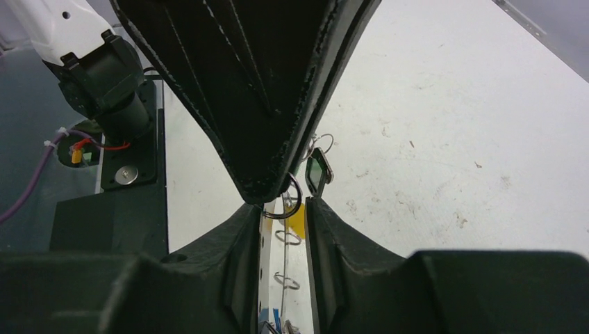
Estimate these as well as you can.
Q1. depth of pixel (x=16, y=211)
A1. about 0.374 meters

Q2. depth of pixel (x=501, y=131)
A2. about 0.449 meters

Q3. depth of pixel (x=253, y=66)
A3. about 0.082 meters

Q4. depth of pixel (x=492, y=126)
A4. about 0.455 meters

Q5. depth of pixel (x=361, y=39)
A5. about 0.575 meters

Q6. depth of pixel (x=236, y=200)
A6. about 0.385 meters

